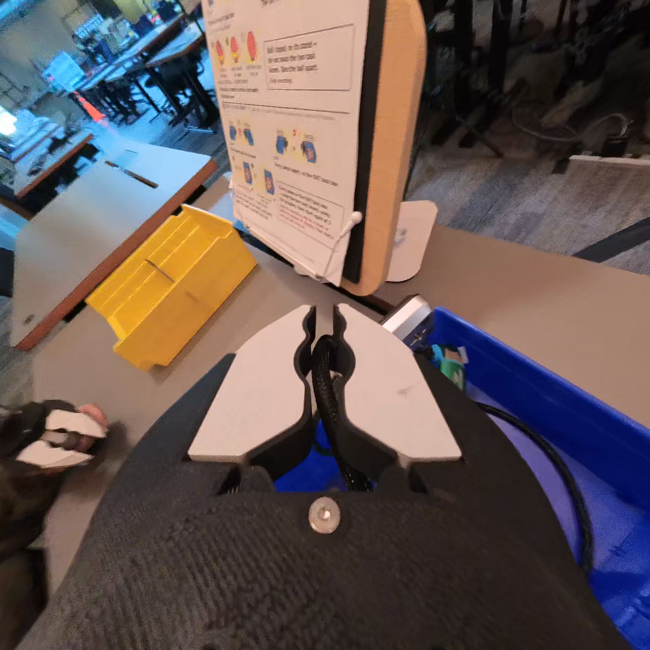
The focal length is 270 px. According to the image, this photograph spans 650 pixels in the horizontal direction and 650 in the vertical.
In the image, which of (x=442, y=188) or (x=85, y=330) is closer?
(x=85, y=330)

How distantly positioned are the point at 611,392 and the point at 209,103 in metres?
4.626

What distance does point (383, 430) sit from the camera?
0.228ft

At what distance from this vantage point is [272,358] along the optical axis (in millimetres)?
93

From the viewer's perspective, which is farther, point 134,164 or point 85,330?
point 134,164

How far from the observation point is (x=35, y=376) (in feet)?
2.238

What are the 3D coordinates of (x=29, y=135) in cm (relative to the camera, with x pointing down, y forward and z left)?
(-230.4, 332.3, 360.3)

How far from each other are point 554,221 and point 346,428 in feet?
4.828

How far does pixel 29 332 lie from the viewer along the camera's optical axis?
723 mm

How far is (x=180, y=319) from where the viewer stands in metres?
0.485

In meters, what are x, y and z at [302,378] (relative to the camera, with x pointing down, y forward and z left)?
(0.017, 0.086, 0.007)

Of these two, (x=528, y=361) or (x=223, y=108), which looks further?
(x=223, y=108)

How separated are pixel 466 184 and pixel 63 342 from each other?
174.5 cm

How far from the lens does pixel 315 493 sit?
0.053 m

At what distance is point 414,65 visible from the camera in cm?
17.0

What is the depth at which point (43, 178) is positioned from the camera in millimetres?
2127

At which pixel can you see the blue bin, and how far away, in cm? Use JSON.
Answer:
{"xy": [548, 383], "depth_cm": 19.9}

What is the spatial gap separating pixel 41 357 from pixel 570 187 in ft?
6.456
